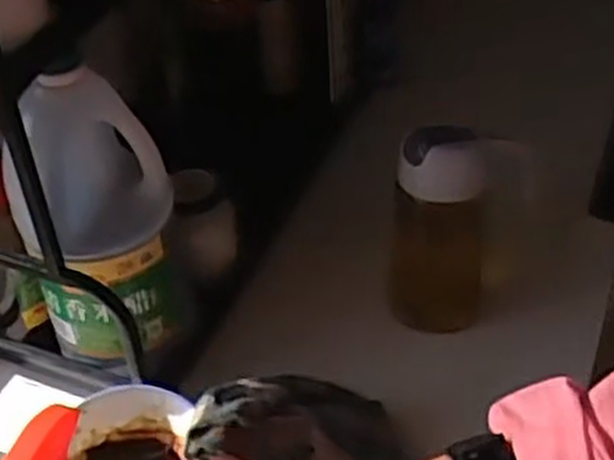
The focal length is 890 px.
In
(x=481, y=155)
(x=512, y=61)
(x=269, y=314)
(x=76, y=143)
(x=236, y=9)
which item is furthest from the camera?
(x=512, y=61)

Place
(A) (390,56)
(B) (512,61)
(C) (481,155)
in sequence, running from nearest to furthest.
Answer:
(C) (481,155) → (A) (390,56) → (B) (512,61)

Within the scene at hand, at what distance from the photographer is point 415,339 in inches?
32.45

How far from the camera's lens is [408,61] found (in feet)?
3.631

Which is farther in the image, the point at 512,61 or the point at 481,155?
the point at 512,61

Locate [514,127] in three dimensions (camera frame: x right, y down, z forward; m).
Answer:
(0.311, -0.154, 1.351)

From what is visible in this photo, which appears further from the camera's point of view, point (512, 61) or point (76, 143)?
point (512, 61)

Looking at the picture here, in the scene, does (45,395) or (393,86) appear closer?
(45,395)

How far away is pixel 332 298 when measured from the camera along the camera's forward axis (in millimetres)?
837

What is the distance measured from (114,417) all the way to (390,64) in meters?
0.580

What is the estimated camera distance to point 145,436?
0.703 m

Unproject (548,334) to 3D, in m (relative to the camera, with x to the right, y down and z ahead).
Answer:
(0.224, 0.097, 0.840)

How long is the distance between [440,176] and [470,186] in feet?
0.097

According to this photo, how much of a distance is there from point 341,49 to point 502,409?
69.6 cm

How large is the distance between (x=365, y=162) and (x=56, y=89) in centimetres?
61.9

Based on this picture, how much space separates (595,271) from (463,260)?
151mm

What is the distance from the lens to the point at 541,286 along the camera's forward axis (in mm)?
851

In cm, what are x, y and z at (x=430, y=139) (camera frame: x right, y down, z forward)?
(9.6, -7.1, 69.9)

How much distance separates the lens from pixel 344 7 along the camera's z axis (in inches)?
39.85

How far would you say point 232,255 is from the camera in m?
0.822

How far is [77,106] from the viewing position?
2.022ft

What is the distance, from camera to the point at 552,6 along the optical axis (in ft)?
4.129

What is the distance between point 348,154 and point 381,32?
17.1 centimetres
